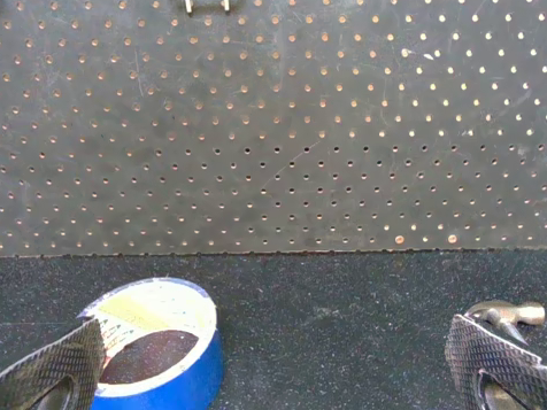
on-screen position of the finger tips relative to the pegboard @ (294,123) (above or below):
below
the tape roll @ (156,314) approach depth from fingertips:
127 mm
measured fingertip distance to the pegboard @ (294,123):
237 mm
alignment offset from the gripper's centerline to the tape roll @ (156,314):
left 88 mm and down 123 mm
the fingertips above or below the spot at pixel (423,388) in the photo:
above
